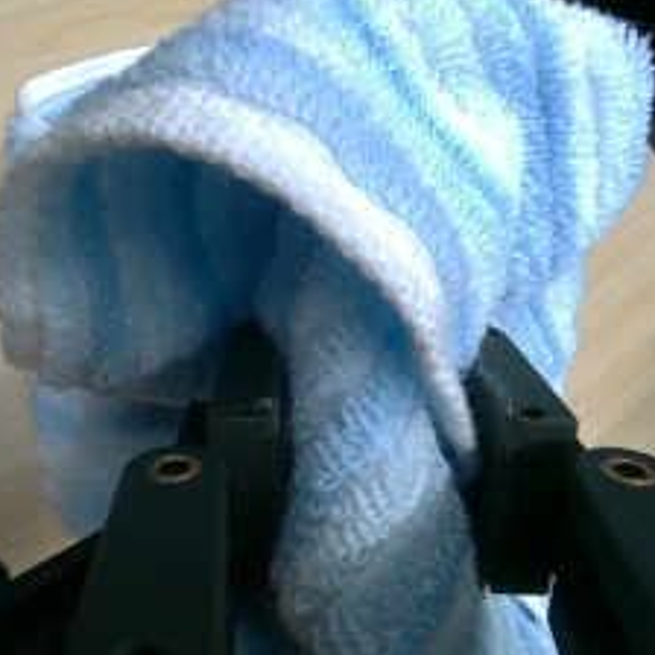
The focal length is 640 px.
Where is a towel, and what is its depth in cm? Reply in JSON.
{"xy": [343, 173], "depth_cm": 7.4}
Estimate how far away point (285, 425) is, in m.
0.083
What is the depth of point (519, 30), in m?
0.089
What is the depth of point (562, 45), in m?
0.090
